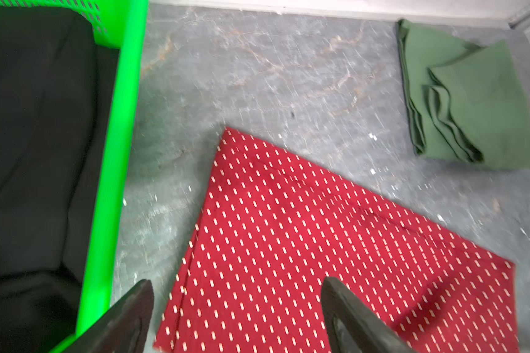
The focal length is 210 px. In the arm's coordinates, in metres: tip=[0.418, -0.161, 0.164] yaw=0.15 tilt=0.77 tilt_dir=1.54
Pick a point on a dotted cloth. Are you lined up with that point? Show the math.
Dotted cloth: pixel (291, 226)
Going straight down, the gripper lands at: (216, 264)
Gap right in the image: about 0.088 m
Gap up in the image: about 0.038 m
Image right, in the arm's axes = (cos(yaw), sin(yaw)) = (cos(0.15), sin(0.15)) = (0.989, 0.149)
Image up, in the arm's axes = (-sin(yaw), cos(yaw)) = (-0.149, 0.989)
Move = gap right * image right + gap up * image up = 0.088 * (0.989, 0.149) + 0.038 * (-0.149, 0.989) = (0.081, 0.051) m
Goal = tip + move = (0.418, -0.161) + (0.081, 0.051) = (0.499, -0.110) m
Distance to move = sqrt(0.081^2 + 0.051^2) = 0.096 m
Lined up (within 0.02 m)? 0.096 >= 0.02, so no
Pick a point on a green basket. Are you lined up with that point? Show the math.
Green basket: pixel (116, 17)
Going straight down, the gripper lands at: (216, 264)
Gap right in the image: about -0.123 m
Gap up in the image: about 0.249 m
Image right, in the arm's axes = (cos(yaw), sin(yaw)) = (cos(0.15), sin(0.15)) = (0.989, 0.149)
Image up, in the arm's axes = (-sin(yaw), cos(yaw)) = (-0.149, 0.989)
Move = gap right * image right + gap up * image up = -0.123 * (0.989, 0.149) + 0.249 * (-0.149, 0.989) = (-0.159, 0.228) m
Goal = tip + move = (0.418, -0.161) + (-0.159, 0.228) = (0.259, 0.067) m
Distance to move = sqrt((-0.159)^2 + 0.228^2) = 0.278 m
Lined up (within 0.02 m)? 0.278 >= 0.02, so no
